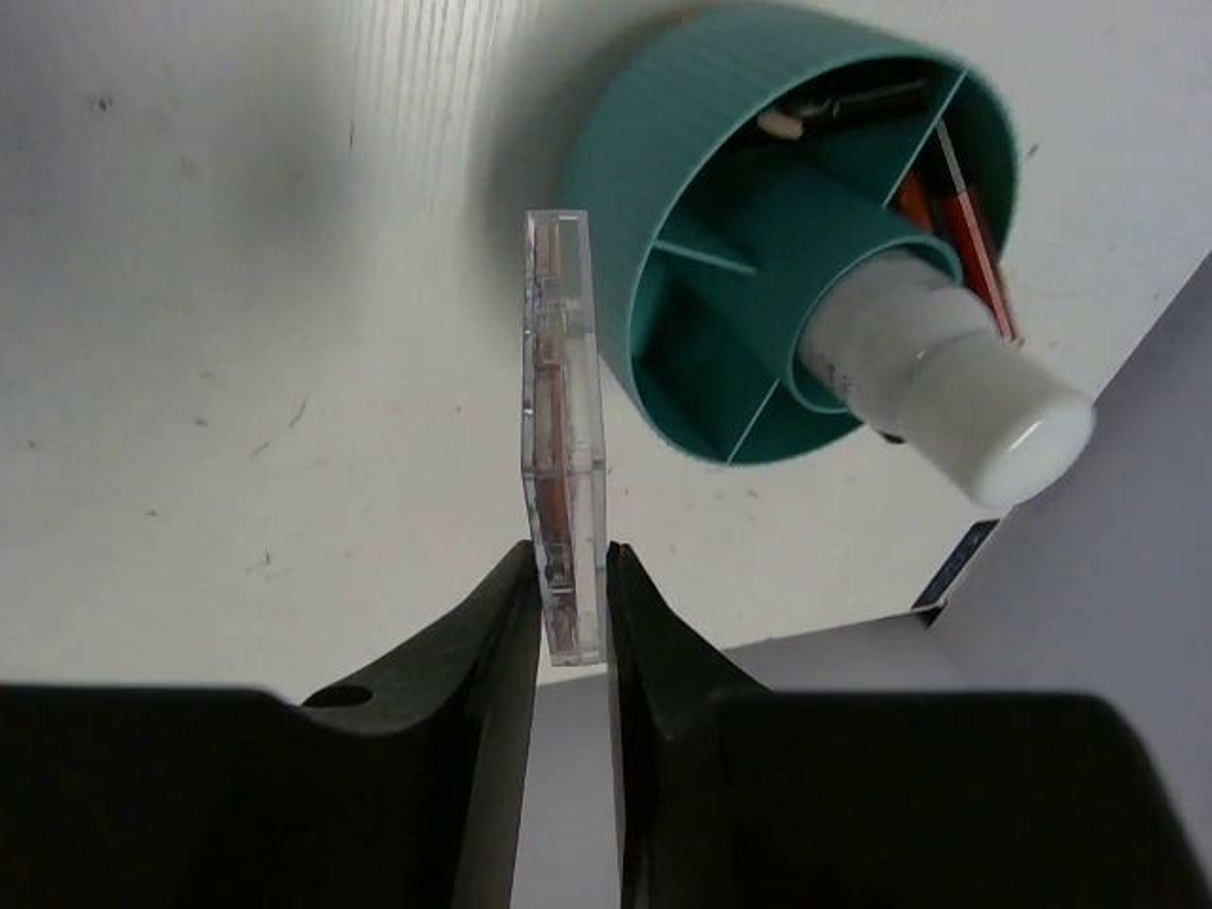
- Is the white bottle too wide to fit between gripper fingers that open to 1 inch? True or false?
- true
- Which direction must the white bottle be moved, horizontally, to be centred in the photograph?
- left
